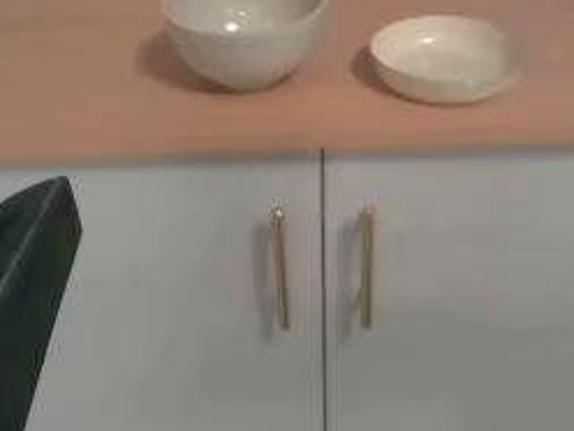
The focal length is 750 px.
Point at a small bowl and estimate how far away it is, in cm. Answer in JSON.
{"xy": [246, 15], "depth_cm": 70.6}
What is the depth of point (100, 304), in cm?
73.1
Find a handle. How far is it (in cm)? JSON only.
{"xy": [276, 214], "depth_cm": 65.3}
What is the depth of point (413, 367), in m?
0.805
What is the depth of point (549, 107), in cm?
62.9
